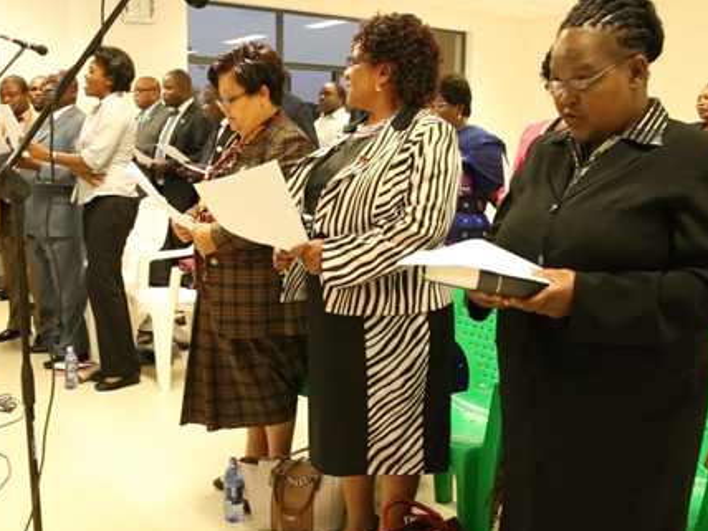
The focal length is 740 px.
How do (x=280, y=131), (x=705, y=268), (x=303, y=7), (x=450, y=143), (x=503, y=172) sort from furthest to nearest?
(x=303, y=7) → (x=503, y=172) → (x=280, y=131) → (x=450, y=143) → (x=705, y=268)

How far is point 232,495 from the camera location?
241 cm

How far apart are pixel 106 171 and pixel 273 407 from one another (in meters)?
1.68

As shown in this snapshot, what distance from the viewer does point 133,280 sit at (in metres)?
3.96

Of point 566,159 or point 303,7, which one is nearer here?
point 566,159

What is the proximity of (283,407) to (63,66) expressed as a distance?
528 cm

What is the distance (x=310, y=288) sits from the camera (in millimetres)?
1937

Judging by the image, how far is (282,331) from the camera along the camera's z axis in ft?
7.49

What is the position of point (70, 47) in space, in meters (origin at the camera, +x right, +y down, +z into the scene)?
(-2.56, -1.97, 6.63)

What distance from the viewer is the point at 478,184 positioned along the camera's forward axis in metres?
3.36

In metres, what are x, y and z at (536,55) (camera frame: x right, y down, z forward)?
(2.54, -2.92, 10.34)

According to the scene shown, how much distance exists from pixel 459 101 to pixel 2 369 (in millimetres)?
2772

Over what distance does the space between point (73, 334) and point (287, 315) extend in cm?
213

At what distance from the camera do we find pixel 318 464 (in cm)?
194

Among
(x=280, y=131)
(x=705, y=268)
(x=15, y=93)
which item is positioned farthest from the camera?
(x=15, y=93)

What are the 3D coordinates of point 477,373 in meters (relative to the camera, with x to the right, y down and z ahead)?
(0.38, 0.33, 2.27)

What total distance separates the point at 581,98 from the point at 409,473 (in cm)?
111

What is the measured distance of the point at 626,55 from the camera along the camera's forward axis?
1195 mm

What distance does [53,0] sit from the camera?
21.5 ft

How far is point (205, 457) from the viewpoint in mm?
2903

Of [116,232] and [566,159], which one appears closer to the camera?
[566,159]

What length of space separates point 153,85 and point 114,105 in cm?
188

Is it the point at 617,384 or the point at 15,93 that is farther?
the point at 15,93
